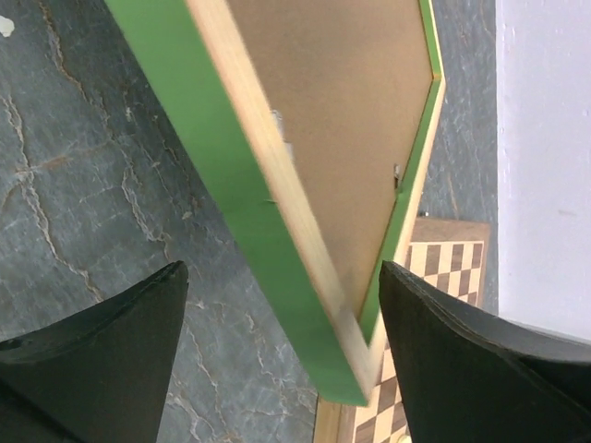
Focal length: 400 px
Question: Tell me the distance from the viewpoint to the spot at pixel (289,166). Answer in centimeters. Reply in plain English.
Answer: Looking through the camera, the spot at pixel (289,166) is about 10.8 centimeters away.

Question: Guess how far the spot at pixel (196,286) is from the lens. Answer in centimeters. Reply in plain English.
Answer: Seen from the camera, the spot at pixel (196,286) lies at a depth of 22.5 centimeters.

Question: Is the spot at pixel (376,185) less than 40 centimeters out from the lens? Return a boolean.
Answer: true

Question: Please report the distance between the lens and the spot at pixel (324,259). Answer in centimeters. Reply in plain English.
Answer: The distance from the camera to the spot at pixel (324,259) comes out to 12.3 centimeters.

